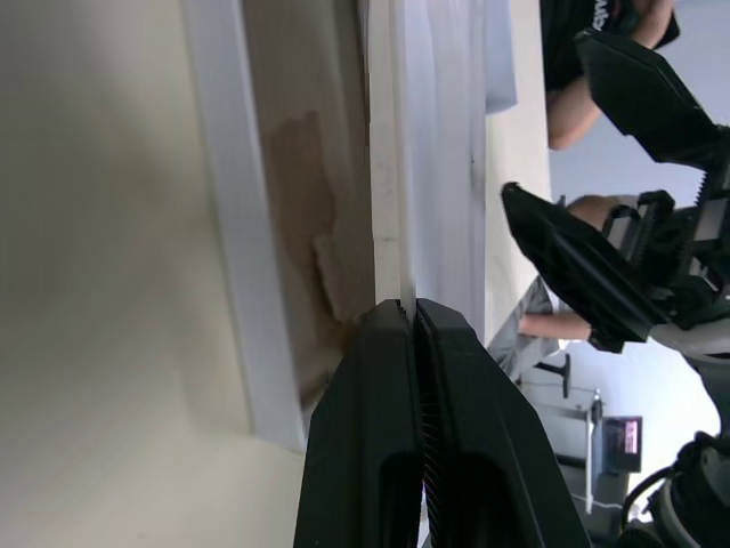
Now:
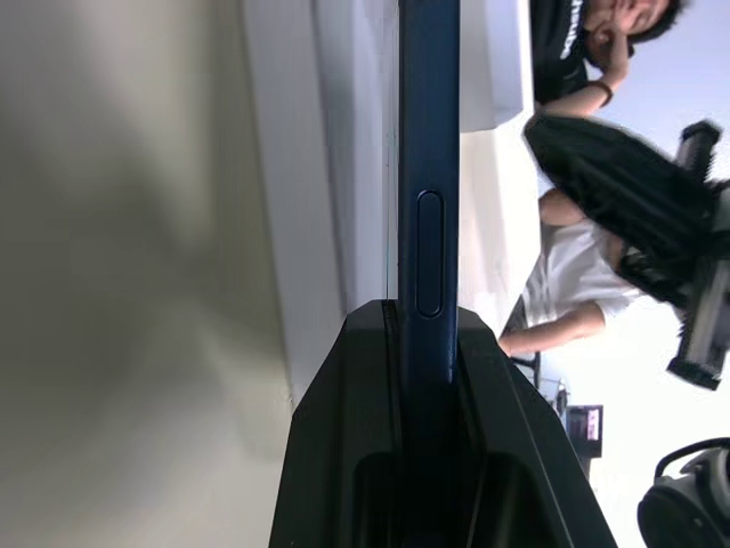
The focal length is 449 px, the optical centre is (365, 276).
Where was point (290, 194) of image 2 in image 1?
[234, 170]
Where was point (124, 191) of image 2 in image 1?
[66, 157]
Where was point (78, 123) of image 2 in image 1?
[20, 97]
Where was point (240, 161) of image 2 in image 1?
[185, 139]
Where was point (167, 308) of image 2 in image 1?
[108, 262]
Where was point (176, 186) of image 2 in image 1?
[118, 157]
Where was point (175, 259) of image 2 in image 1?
[117, 220]
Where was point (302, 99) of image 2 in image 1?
[242, 83]
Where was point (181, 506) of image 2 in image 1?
[120, 438]
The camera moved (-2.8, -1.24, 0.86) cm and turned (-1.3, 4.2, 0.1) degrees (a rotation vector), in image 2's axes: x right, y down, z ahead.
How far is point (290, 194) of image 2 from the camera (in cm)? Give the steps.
In image 1: (234, 170)
Lens distortion: small
Without the rotation = (234, 170) rotated by (1.3, -4.2, -0.1) degrees = (196, 157)
Shift in x = 196 − 290 = -94 px
Pixels from centre = 196 − 365 = -169 px
Depth = (focal length × move right − pixels from centre × move ahead) ÷ shift = (449 × (-2.8) − (-169) × 0.86) ÷ (-94) = (-1257.2 − (-145.34)) ÷ (-94) = -1111.86 ÷ (-94) = 11.8 cm
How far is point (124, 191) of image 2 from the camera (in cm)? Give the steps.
In image 1: (66, 157)
Lens distortion: small
Without the rotation = (66, 157) rotated by (1.3, -4.2, -0.1) degrees = (14, 140)
Shift in x = 14 − 124 = -110 px
Pixels from centre = 14 − 365 = -351 px
Depth = (focal length × move right − pixels from centre × move ahead) ÷ shift = (449 × (-2.8) − (-351) × 0.86) ÷ (-110) = (-1257.2 − (-301.86)) ÷ (-110) = -955.34 ÷ (-110) = 8.7 cm
